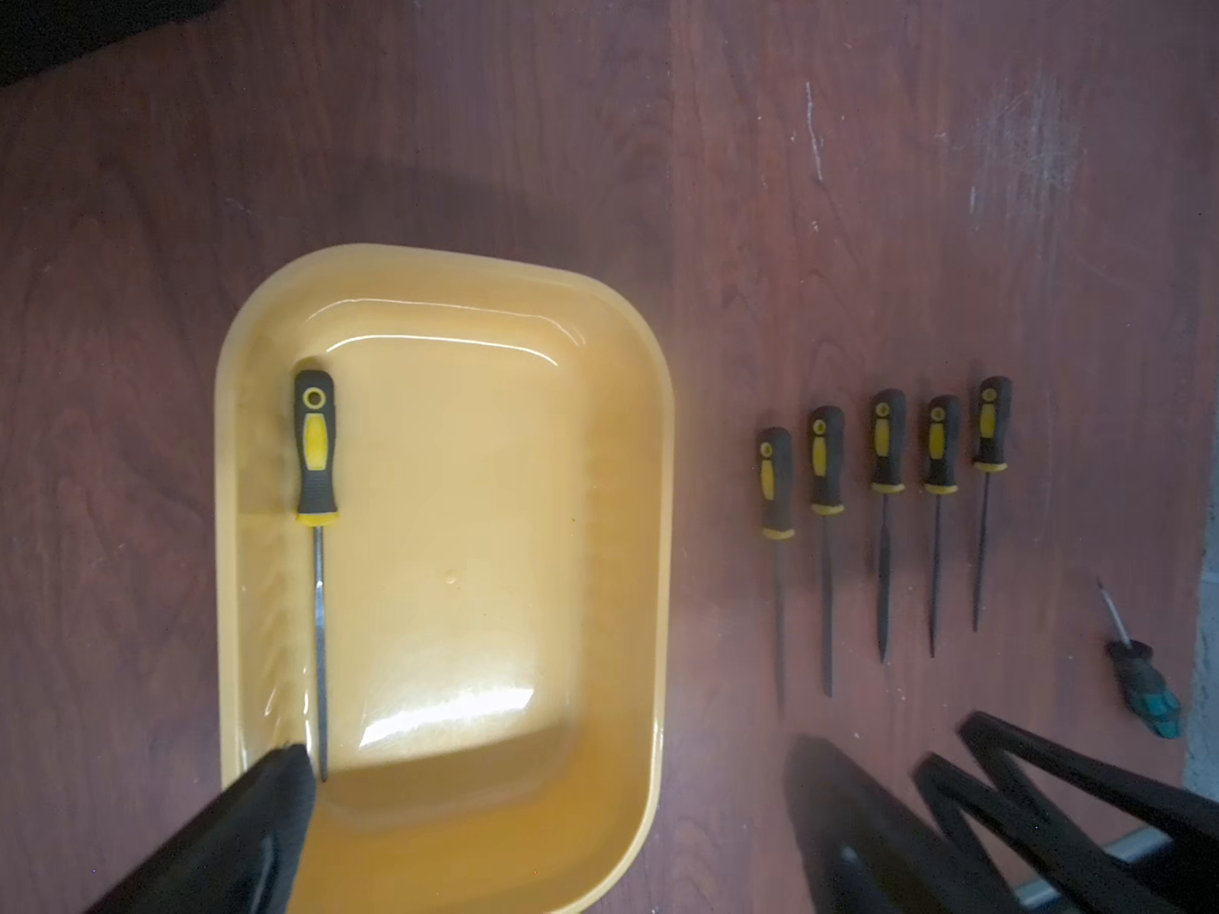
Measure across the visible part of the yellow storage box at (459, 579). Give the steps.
Real span ≈ 16.7 cm
Endpoints: (216, 579), (669, 579)
Apparent span = 669 − 216 = 453 px
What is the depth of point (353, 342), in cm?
22.9
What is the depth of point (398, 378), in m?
0.237
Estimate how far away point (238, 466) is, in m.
0.167
